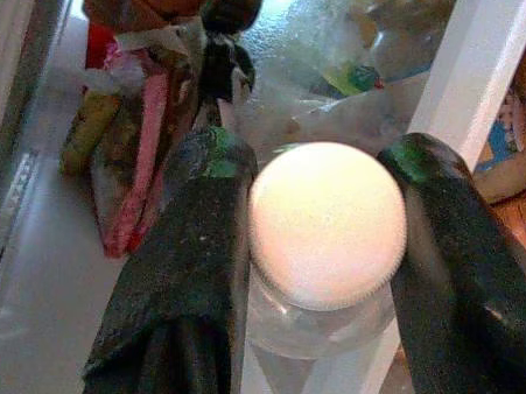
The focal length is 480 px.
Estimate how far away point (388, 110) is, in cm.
34.4
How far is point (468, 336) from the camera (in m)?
0.061
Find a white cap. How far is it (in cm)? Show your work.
Pixel: (325, 203)
Endpoints: (327, 142), (327, 309)
Size in pixels = 309 − 142 = 167 px
Real size ≈ 2.9 cm
Distance from the camera = focal length × real size / size in pixels = 480 × 2.9 / 167 = 8.3 cm
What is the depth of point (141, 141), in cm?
37.3
